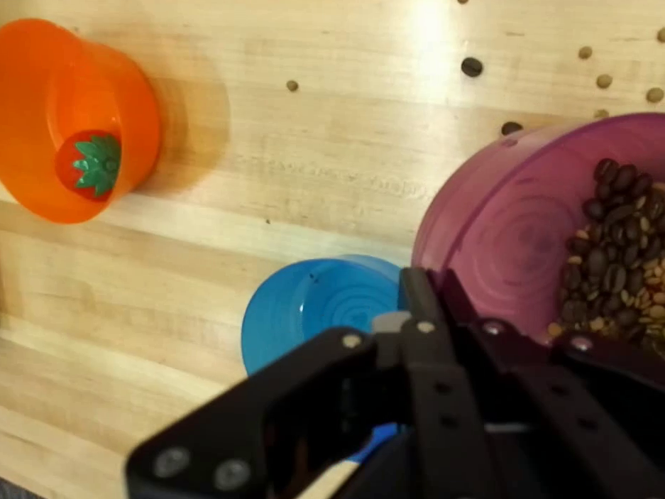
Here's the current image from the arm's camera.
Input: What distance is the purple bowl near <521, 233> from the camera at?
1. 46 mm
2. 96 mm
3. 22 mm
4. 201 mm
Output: 4
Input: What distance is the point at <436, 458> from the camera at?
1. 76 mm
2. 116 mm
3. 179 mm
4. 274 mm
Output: 1
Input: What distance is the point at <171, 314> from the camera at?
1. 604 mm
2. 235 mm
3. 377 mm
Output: 3
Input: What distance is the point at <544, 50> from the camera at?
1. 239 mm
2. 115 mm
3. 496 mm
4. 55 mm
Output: 1
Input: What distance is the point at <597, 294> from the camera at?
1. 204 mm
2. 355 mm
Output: 1
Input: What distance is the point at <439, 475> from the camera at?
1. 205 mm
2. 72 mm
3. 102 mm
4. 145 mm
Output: 2
